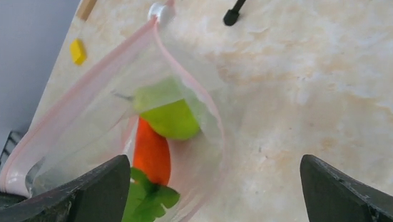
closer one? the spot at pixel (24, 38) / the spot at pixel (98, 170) the spot at pixel (98, 170)
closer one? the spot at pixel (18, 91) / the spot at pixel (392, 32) the spot at pixel (392, 32)
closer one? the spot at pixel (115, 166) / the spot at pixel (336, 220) the spot at pixel (336, 220)
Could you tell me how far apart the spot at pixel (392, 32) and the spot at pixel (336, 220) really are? 24.9 centimetres
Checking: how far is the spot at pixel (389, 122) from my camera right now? 25.8 centimetres
